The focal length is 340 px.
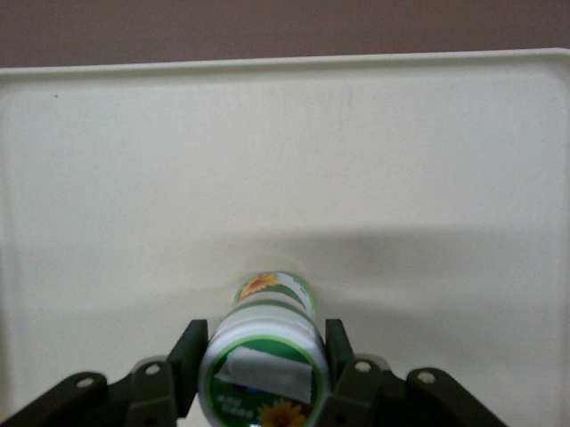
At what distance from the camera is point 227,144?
0.21 metres

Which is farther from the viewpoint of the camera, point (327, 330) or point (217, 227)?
point (217, 227)

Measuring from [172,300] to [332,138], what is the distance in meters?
0.14

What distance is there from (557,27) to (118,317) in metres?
0.33

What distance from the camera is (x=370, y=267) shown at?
8.59 inches

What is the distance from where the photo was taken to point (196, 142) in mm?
213

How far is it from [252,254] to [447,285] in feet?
0.41

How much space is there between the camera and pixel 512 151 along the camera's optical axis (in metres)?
0.21

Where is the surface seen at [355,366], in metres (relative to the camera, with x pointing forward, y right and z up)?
(0.104, 0.020, -0.047)

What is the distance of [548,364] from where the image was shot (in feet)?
0.72

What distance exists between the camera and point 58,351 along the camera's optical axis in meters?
0.23

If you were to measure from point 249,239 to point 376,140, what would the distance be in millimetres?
100

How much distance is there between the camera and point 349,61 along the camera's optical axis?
207 mm

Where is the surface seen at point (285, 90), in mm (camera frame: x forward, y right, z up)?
(210, -2, 76)

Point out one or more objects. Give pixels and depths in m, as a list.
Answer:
- green gum [264, 378]: 0.131 m
- beige tray [134, 160]: 0.214 m

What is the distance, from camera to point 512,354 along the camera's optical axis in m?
0.22
